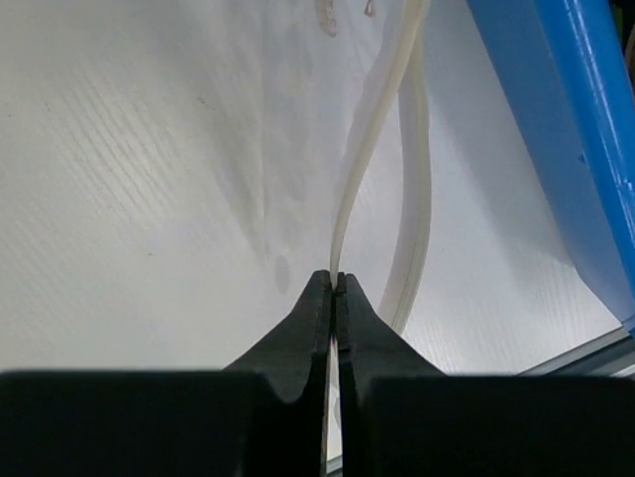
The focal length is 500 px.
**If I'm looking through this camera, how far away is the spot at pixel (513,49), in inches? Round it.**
It's about 8 in away.

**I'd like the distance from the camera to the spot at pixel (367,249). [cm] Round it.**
Roughly 29 cm.

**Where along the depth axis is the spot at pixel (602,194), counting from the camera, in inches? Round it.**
Roughly 6 in from the viewpoint.

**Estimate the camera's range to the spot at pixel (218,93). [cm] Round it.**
Maybe 24 cm.

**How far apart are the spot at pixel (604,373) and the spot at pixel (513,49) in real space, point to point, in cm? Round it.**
My estimate is 29 cm.

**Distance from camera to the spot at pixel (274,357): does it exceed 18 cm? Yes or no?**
No.

